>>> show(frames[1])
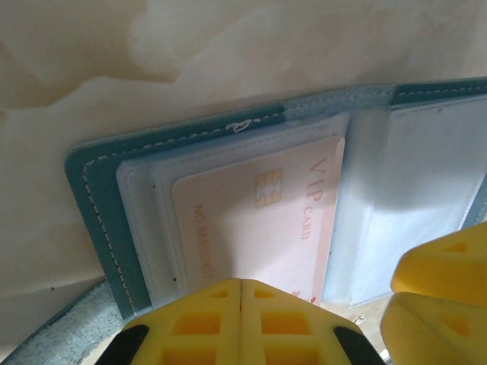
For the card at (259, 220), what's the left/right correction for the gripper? right 6 millimetres
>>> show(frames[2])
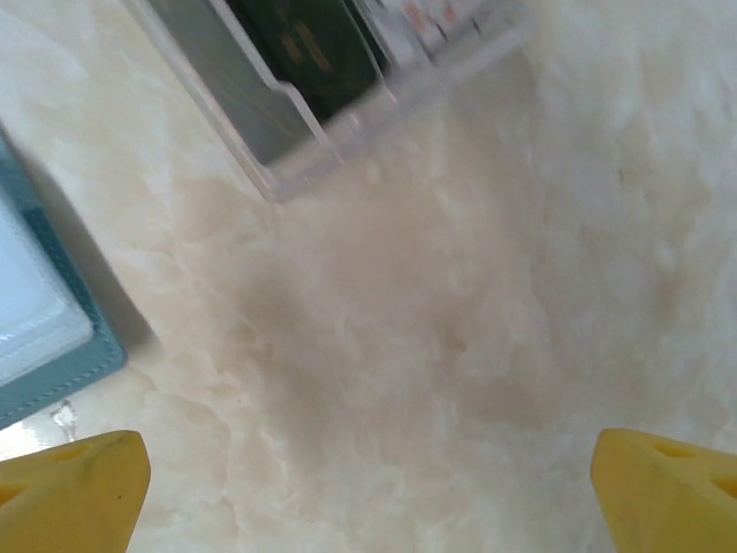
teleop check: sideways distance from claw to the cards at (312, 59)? left 17 millimetres
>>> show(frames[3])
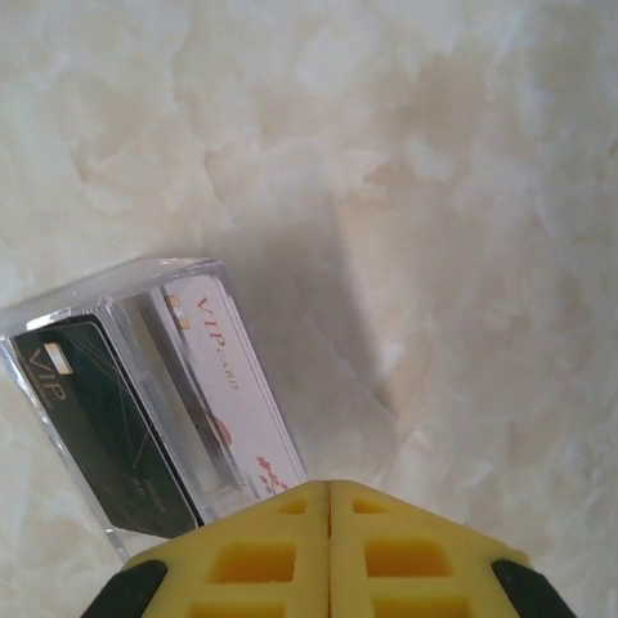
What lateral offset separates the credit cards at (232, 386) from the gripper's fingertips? left 30 millimetres
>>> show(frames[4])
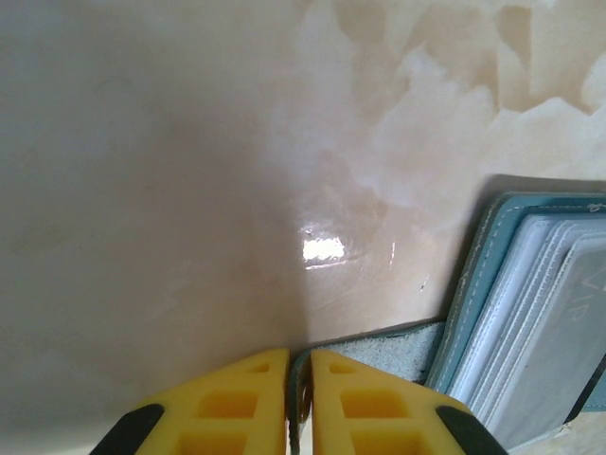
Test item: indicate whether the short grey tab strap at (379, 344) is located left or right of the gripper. right
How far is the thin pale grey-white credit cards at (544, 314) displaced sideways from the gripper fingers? right 76 millimetres
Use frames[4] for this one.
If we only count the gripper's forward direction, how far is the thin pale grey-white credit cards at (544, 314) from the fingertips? 23 millimetres
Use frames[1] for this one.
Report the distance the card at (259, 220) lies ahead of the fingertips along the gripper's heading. 7 millimetres
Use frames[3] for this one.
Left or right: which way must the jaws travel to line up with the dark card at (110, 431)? left
